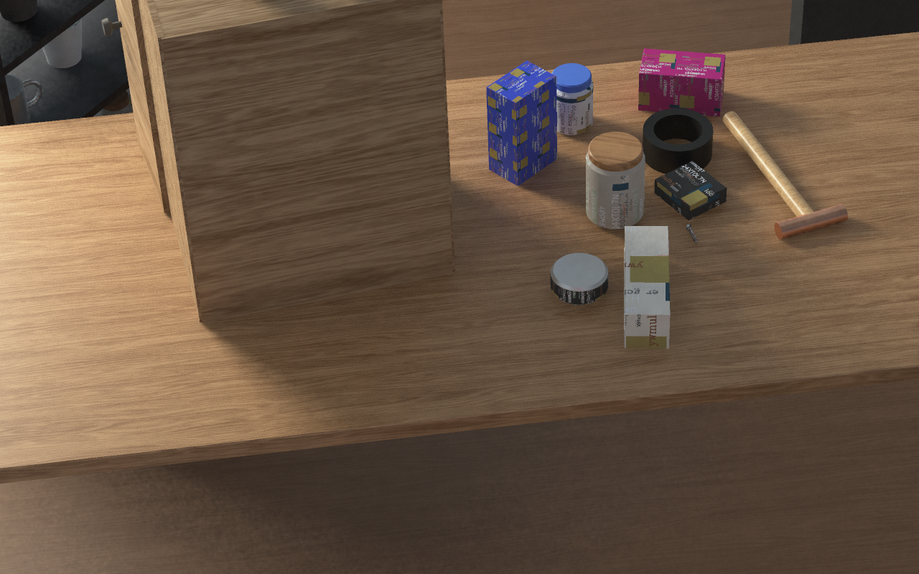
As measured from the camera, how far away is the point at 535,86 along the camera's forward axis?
3542mm

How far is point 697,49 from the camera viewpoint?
17.343 ft

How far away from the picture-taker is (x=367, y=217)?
3361 mm

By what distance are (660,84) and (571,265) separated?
17.26 inches

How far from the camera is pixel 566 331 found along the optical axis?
3369 millimetres

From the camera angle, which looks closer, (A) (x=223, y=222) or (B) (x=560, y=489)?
(A) (x=223, y=222)

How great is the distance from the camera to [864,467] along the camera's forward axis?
4297mm

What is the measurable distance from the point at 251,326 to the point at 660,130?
0.743m

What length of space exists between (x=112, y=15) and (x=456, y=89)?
0.867m

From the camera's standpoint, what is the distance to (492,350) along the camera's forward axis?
3345mm

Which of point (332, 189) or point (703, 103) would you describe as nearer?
point (332, 189)

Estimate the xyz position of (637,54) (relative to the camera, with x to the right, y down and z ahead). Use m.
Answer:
(0.405, -0.527, 5.280)

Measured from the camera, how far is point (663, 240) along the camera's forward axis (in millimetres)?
3411

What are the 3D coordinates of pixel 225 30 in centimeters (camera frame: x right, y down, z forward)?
(-31.0, -34.1, 308.8)

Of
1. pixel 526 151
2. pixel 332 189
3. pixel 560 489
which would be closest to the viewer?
pixel 332 189

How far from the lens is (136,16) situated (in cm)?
335.3

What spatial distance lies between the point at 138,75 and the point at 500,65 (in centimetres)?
188.9
